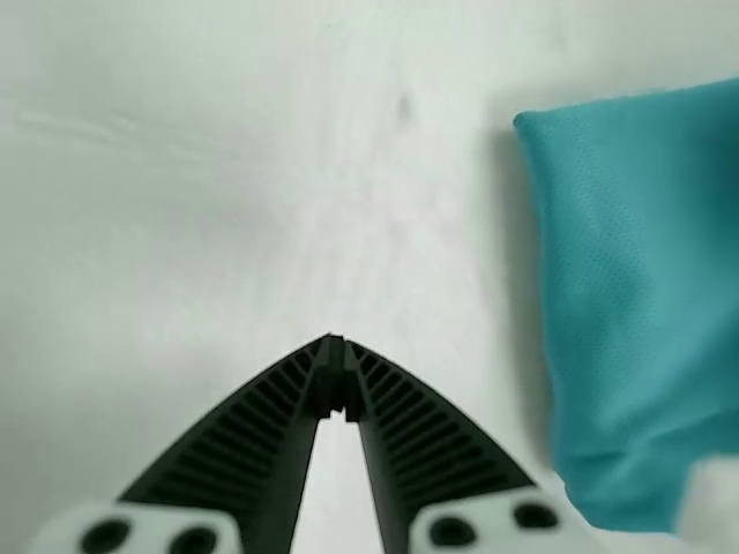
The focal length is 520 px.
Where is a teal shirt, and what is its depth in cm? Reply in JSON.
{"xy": [647, 287], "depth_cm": 17.0}
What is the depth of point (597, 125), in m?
0.171
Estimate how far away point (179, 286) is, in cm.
18.3
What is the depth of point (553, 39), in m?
0.172
